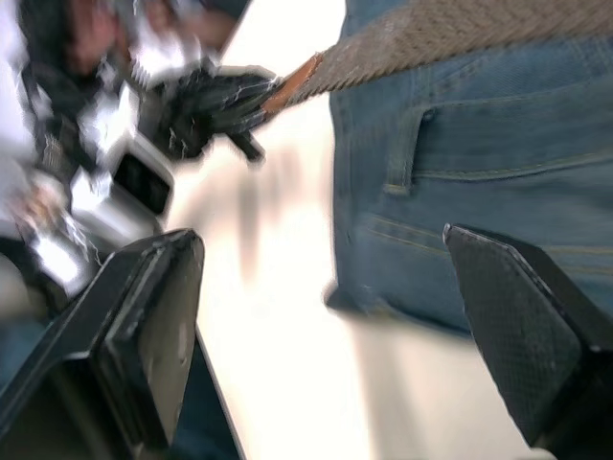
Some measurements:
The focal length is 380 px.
Q1. How much farther into the scene does point (x=281, y=87) lie than point (x=541, y=325)? No need to be exact.
A1. Close to 14 centimeters.

Q2. For point (x=411, y=344) and point (x=510, y=400), which is farther from the camera?
A2. Point (x=411, y=344), by depth.

Q3. what depth is point (x=488, y=63) at
No need to be exact.
A3. Maybe 18 centimeters.

Q4. What's the distance to point (x=219, y=353) from the camera position? No need to be exact.
A4. The camera is 28 centimeters from point (x=219, y=353).

Q5. please estimate depth for point (x=437, y=209)
No need to be exact.
A5. It's 18 centimeters away.

